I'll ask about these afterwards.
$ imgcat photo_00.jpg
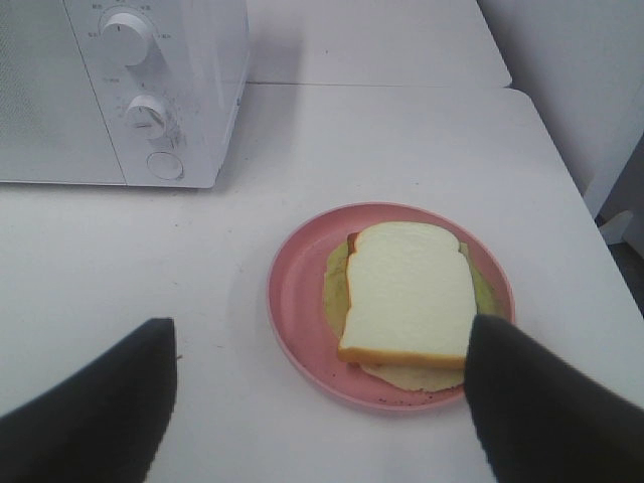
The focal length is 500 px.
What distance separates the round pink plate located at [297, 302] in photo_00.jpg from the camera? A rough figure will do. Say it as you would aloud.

forty-five centimetres

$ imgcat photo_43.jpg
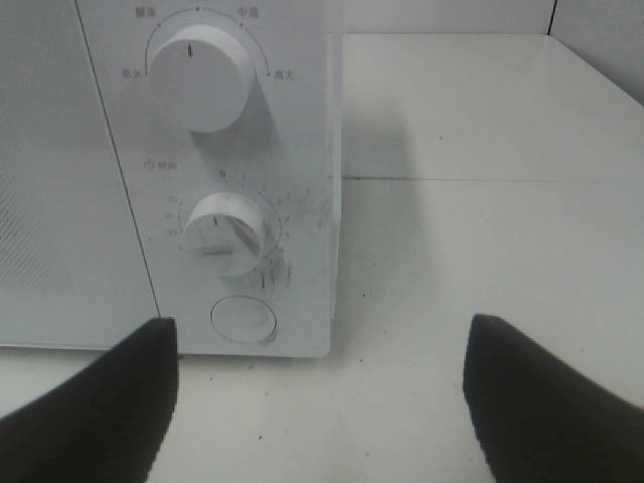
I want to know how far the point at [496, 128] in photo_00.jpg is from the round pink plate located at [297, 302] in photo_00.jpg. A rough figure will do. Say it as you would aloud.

thirty-seven centimetres

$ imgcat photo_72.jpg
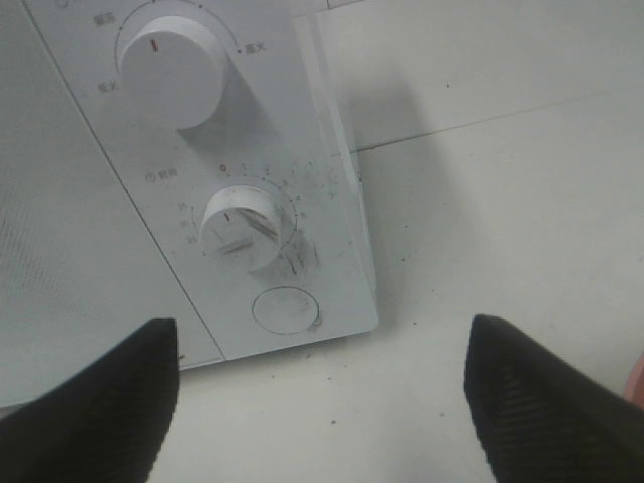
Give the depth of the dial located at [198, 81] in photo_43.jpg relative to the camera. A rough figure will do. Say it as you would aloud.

nineteen centimetres

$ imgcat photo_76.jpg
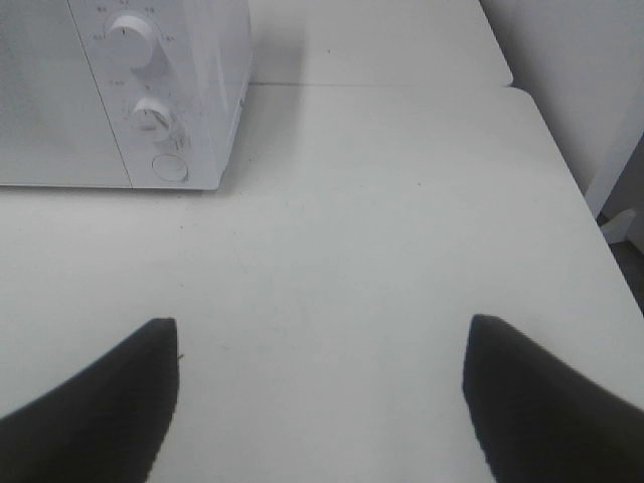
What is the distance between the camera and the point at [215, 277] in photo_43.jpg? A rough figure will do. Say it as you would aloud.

twenty-six centimetres

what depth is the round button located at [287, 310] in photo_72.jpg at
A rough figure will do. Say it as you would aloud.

twenty-seven centimetres

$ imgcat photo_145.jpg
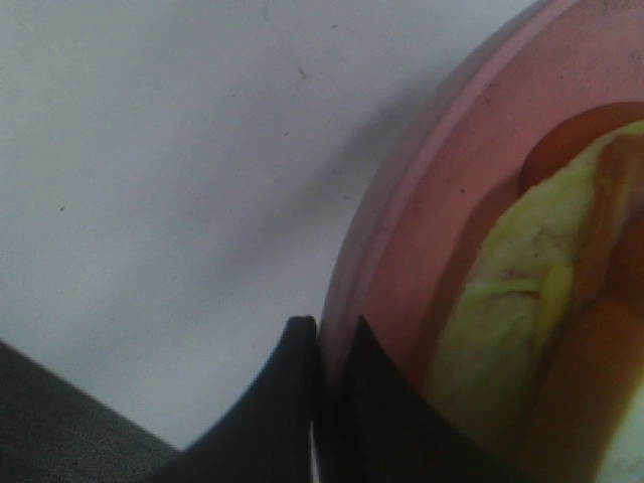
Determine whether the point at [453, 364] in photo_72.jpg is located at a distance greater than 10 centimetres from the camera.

yes

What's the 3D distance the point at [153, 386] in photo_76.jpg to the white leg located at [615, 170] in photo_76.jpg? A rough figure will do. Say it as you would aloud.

sixty centimetres

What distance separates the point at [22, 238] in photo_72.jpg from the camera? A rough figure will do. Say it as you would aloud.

twenty-four centimetres

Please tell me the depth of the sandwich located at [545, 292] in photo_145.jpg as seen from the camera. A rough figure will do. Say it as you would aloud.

eleven centimetres

